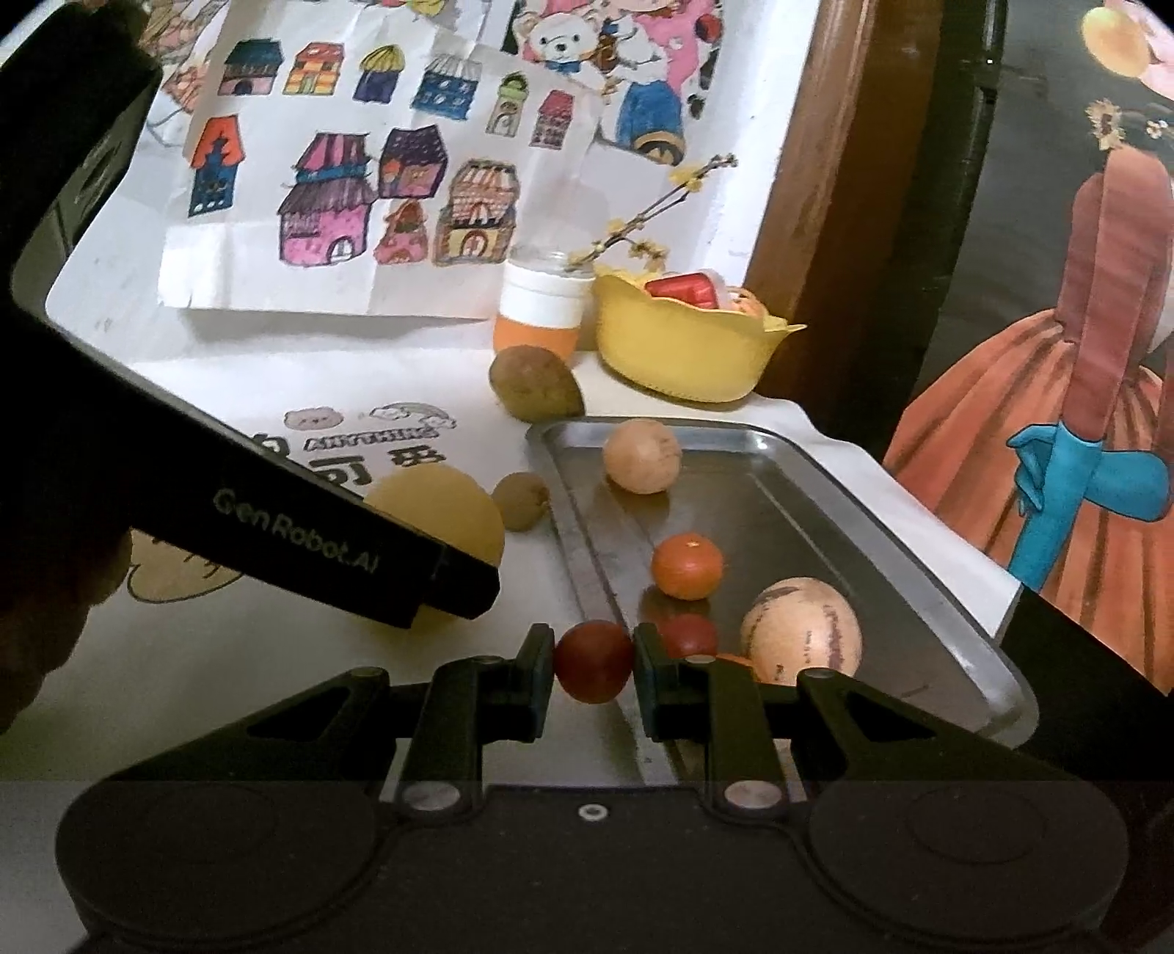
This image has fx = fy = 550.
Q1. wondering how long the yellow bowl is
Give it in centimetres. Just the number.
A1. 16.6

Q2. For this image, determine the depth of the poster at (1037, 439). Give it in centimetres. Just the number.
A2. 54.3

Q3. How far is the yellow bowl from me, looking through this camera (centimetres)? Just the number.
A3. 46.6

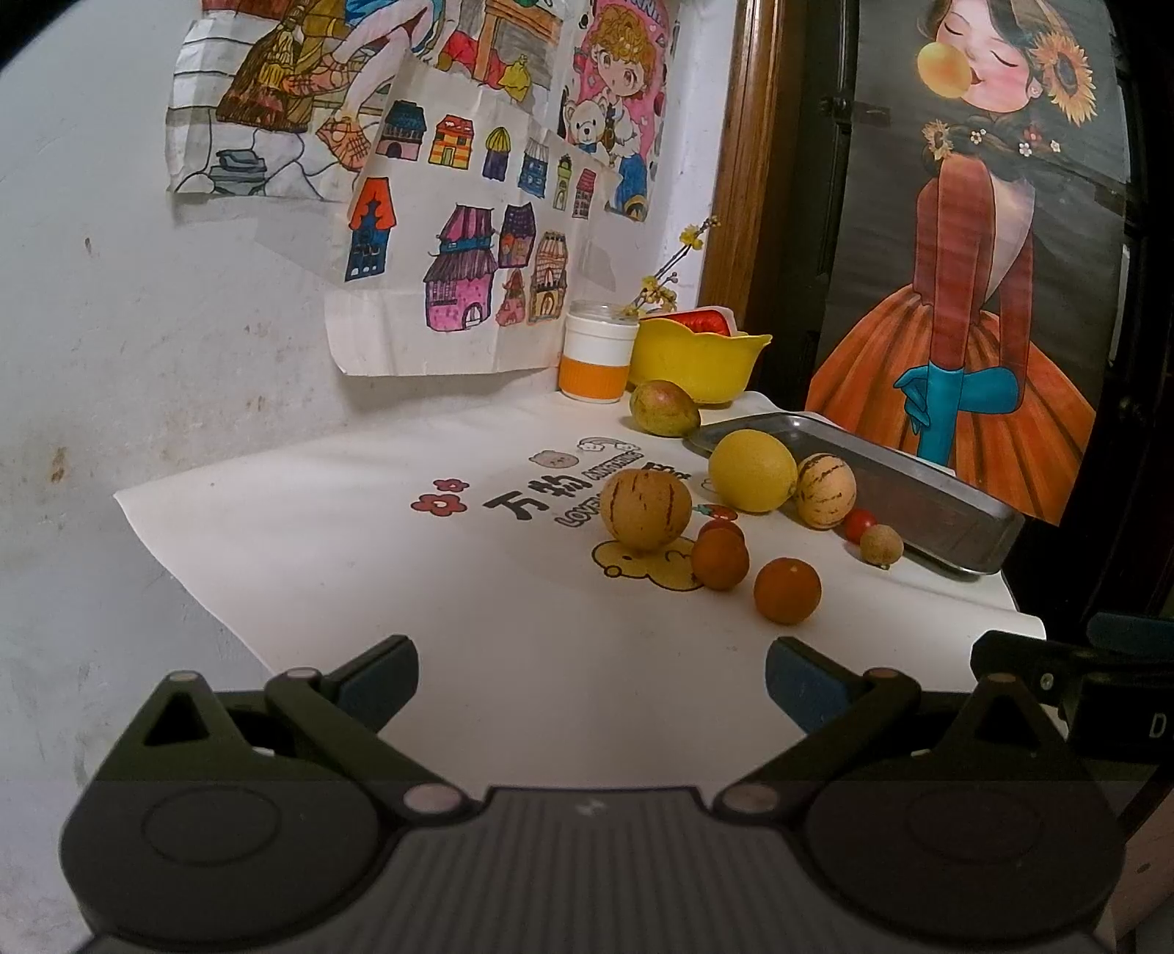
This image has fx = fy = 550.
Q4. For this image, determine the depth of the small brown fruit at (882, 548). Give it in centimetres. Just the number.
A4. 31.3

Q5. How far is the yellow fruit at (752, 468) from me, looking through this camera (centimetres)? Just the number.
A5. 35.2

